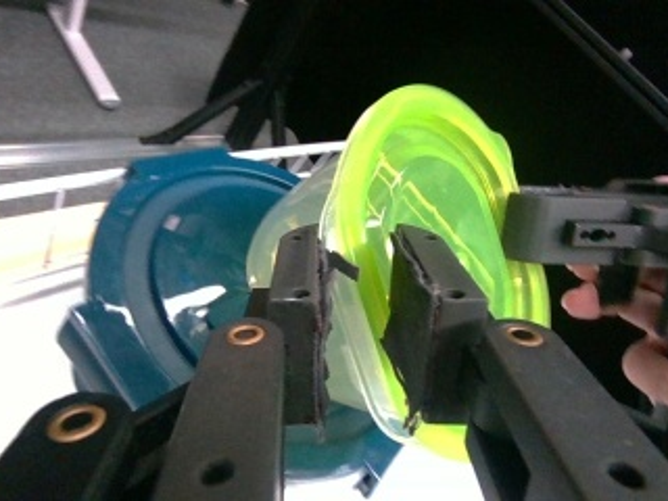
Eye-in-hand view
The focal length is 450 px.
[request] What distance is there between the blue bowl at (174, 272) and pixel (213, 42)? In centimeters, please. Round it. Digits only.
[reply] 223
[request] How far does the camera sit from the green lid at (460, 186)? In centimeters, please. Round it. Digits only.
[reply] 18
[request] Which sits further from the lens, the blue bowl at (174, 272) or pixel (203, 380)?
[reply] blue bowl at (174, 272)
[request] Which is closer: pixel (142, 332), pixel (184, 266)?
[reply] pixel (142, 332)
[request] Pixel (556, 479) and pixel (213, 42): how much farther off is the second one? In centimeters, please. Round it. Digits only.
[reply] 205
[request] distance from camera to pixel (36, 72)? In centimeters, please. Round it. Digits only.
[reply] 138
